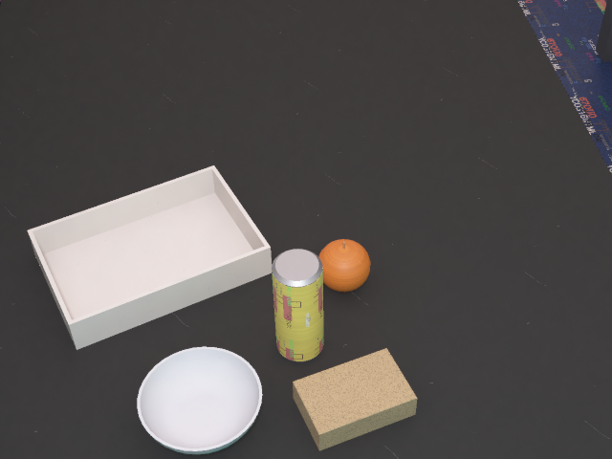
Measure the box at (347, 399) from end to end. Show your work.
Physical span ≈ 11.4 cm
Edges: (303, 417), (404, 378)
Span in the image = √((404 - 303)² + (417 - 378)²) = 108 px
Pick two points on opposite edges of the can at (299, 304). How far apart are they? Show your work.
Physical span ≈ 5.0 cm
Edges: (275, 305), (323, 304)
Span in the image = √((323 - 275)² + (305 - 304)²) = 48 px
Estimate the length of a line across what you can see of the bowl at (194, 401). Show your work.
Physical span ≈ 12.8 cm
Edges: (138, 401), (261, 401)
Span in the image = 261 - 138 = 123 px
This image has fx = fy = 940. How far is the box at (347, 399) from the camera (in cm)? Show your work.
Depth = focal length × physical span / span in the image = 940 × 11.4 / 108 = 99.2 cm
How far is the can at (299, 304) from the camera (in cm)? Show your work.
Depth = focal length × physical span / span in the image = 940 × 5.0 / 48 = 97.9 cm
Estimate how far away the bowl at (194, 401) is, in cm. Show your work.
Depth = focal length × physical span / span in the image = 940 × 12.8 / 123 = 97.8 cm
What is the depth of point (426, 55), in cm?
145.5
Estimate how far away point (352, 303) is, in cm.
110.6
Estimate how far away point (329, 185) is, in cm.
125.1
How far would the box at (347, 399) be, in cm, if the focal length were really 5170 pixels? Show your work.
Depth = focal length × physical span / span in the image = 5170 × 11.4 / 108 = 545.7 cm
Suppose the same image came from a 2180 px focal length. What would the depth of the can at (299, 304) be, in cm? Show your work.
Depth = focal length × physical span / span in the image = 2180 × 5.0 / 48 = 227.1 cm
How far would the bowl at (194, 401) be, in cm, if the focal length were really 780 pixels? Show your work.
Depth = focal length × physical span / span in the image = 780 × 12.8 / 123 = 81.2 cm
